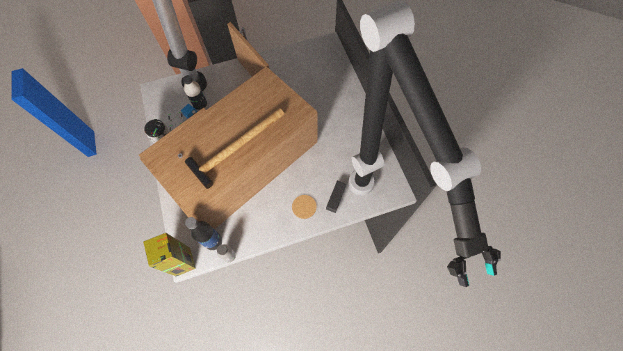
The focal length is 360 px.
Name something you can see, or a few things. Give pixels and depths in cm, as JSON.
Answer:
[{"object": "block", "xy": [336, 196], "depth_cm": 121.2}, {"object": "bottle", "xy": [226, 253], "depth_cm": 108.2}, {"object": "hammer", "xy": [229, 150], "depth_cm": 107.2}, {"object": "box", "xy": [169, 255], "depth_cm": 96.6}]

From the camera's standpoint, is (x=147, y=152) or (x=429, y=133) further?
(x=147, y=152)

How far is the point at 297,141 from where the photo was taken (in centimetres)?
118.8

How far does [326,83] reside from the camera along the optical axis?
143.5 centimetres

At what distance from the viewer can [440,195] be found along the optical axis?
2.18 m

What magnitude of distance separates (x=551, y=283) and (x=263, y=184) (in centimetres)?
174.9

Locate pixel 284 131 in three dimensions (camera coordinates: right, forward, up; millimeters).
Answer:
(-84, 1122, 139)

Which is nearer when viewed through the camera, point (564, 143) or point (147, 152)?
point (147, 152)

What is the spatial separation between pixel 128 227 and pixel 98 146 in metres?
0.63

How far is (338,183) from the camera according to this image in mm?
1231

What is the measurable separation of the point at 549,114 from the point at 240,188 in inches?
89.15

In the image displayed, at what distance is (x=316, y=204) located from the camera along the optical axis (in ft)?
4.03

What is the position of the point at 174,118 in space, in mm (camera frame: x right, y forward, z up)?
(-529, 1379, 220)

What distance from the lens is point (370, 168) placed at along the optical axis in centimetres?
106.8

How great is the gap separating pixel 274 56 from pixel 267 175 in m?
0.58

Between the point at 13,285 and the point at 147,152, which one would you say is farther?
the point at 13,285

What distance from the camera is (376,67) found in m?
0.73

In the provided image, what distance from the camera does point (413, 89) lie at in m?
0.68
